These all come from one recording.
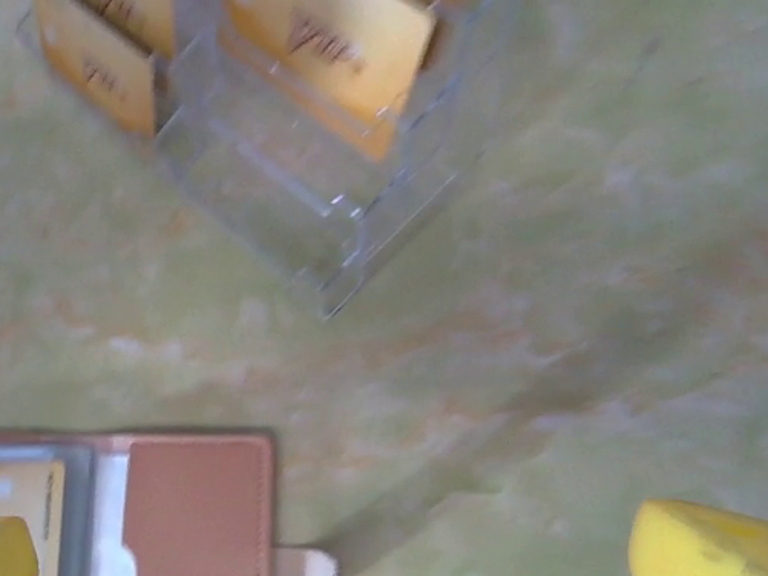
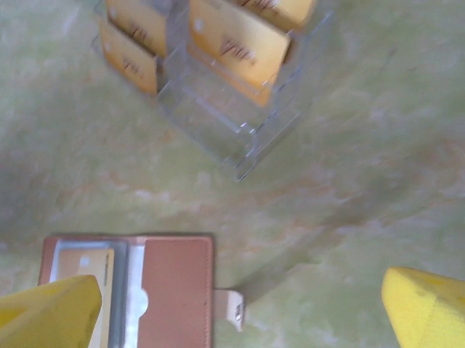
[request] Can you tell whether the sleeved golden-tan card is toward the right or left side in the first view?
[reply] left
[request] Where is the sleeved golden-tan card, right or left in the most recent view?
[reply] left
